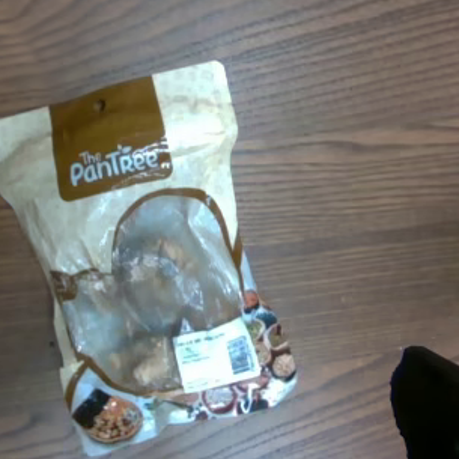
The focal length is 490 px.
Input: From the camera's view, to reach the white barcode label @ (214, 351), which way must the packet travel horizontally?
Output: right
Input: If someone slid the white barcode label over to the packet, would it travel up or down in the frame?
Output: up
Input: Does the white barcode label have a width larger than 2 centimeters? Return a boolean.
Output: true
